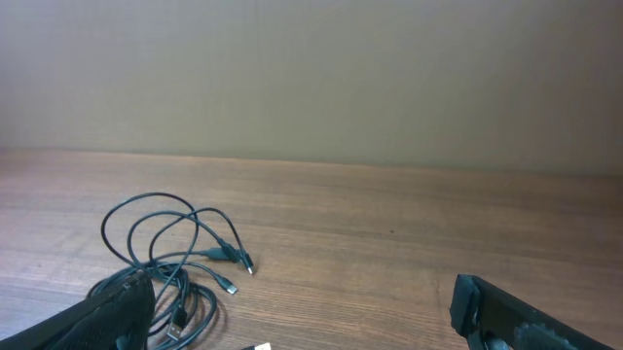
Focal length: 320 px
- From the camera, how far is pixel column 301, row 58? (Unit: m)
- approx. 0.572 metres
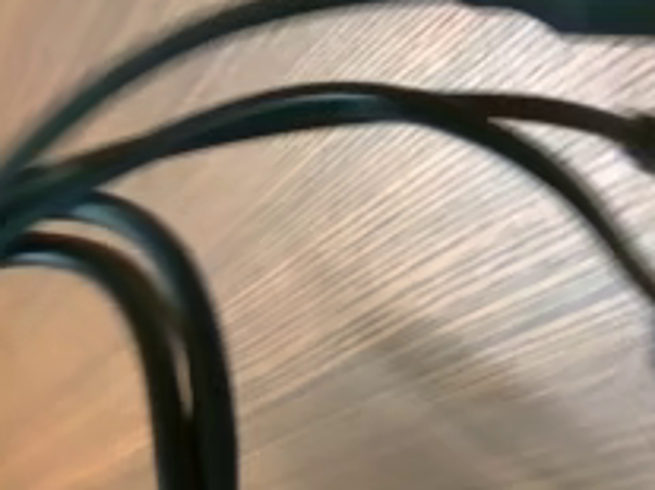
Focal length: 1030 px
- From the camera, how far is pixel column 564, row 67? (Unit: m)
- approx. 0.254 metres
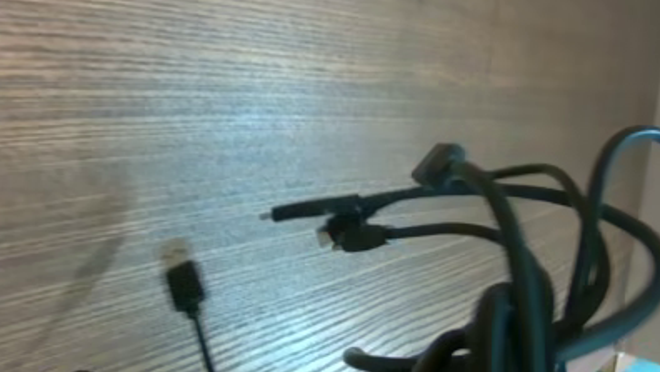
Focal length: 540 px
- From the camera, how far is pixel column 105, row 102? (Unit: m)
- approx. 0.214 metres
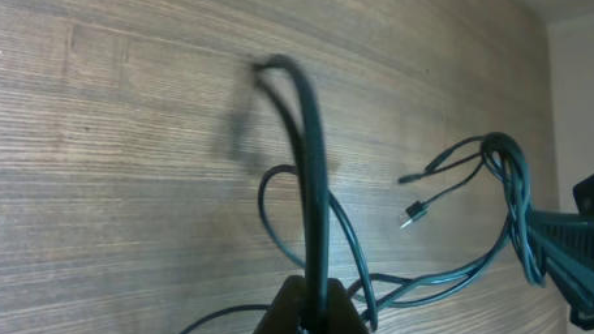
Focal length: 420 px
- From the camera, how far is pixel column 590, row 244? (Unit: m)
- approx. 0.306 metres
